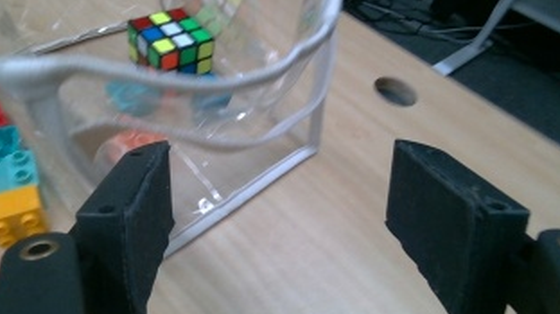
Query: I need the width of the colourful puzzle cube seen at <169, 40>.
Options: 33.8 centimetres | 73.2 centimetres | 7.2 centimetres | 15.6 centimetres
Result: 7.2 centimetres
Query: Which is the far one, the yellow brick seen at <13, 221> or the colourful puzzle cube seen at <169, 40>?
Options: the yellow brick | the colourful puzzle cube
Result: the colourful puzzle cube
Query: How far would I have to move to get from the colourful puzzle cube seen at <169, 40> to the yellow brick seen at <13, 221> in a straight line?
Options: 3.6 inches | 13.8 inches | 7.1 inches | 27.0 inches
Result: 7.1 inches
